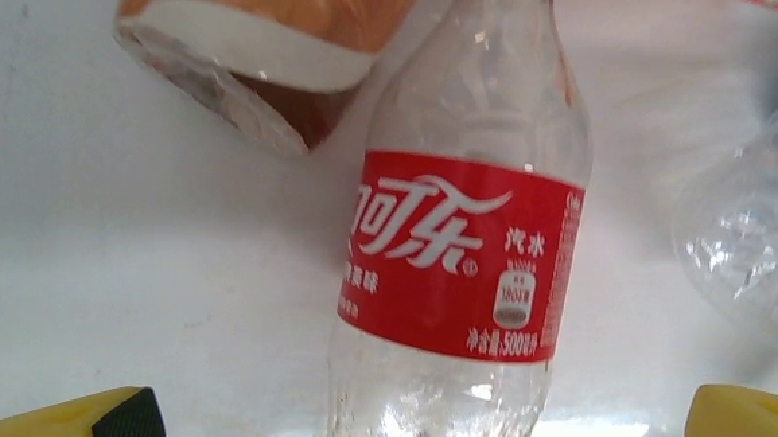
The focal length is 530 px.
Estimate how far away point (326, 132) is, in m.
0.13
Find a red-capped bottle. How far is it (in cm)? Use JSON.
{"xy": [477, 172], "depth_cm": 12.0}
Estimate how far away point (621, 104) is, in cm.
18.7
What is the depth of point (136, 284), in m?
0.16
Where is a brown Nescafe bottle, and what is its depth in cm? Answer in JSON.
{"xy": [268, 0], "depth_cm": 10.6}
